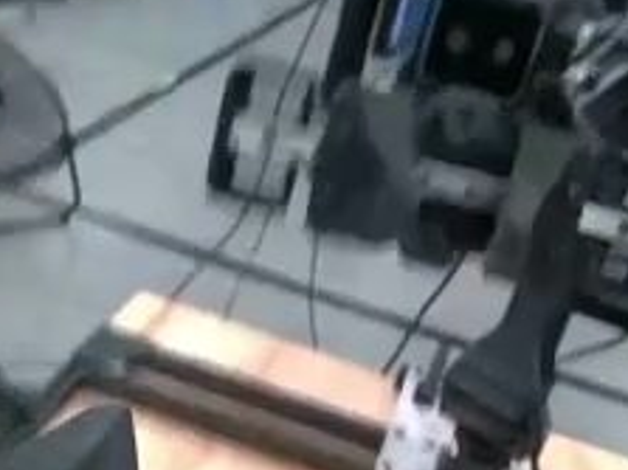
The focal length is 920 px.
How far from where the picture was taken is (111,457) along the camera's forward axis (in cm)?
9.6

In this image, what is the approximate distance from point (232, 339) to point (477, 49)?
63.7cm

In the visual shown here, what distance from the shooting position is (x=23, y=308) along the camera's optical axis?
254.1 cm

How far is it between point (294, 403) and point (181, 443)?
0.12 meters

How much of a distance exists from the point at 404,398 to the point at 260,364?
0.493 feet

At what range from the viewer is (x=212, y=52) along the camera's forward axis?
500.6 centimetres

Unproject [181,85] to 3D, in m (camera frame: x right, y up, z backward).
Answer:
(-0.630, 0.708, -4.409)

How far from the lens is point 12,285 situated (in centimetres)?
262.8

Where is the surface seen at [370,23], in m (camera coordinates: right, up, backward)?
(0.072, 0.268, -1.172)

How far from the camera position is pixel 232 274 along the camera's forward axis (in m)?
2.96

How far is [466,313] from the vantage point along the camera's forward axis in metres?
3.01

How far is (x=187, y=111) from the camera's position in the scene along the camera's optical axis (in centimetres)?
413.4

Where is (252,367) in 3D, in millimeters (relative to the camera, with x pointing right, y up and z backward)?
(-63, -135, -925)

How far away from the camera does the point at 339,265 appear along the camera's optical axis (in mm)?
3142

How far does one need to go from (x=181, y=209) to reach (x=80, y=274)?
0.60 m

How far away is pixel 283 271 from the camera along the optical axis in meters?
3.03
